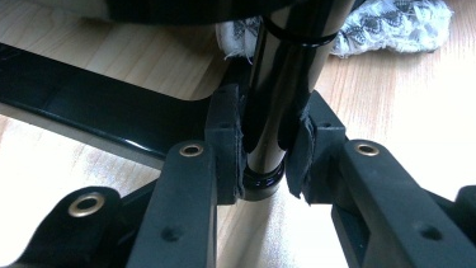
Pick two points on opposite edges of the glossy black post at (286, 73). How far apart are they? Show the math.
Physical span ≈ 1.6 cm
Edge pixels: (254, 60), (314, 85)
Span in the image = √((314 - 254)² + (85 - 60)²) = 65 px
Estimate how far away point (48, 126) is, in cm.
12.1
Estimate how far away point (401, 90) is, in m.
0.155
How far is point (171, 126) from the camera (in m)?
0.115
